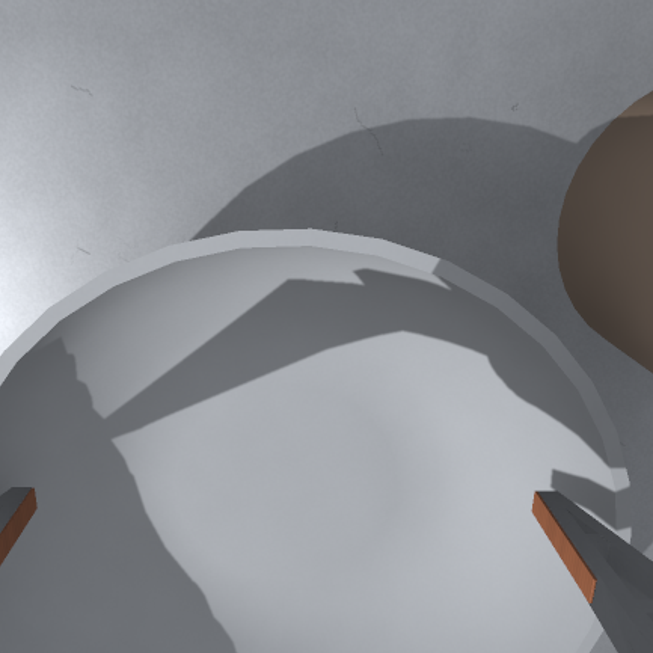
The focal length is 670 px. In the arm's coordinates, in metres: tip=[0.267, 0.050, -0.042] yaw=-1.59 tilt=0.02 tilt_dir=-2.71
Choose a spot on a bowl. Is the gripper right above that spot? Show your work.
Bowl: at (285, 492)
Spot straight below the gripper: (283, 451)
Offset right in the image ≈ 0.001 m
Offset up in the image ≈ -0.012 m
Image right, in the arm's axes = (cos(yaw), sin(yaw)) = (cos(-1.59), sin(-1.59)) = (-0.019, -1.000)
Image up, in the arm's axes = (-sin(yaw), cos(yaw)) = (1.000, -0.019)
Move = offset right × image right + offset up × image up = 0.001 × (-0.019, -1.000) + (-0.012) × (1.000, -0.019) = (-0.012, -0.001) m
Target = tip + move = (0.267, 0.050) + (-0.012, -0.001) = (0.255, 0.049) m
Length of the move = √((-0.012)² + (-0.001)²) = 0.012 m
Lined up (within 0.02 m)? 0.012 < 0.02, so yes
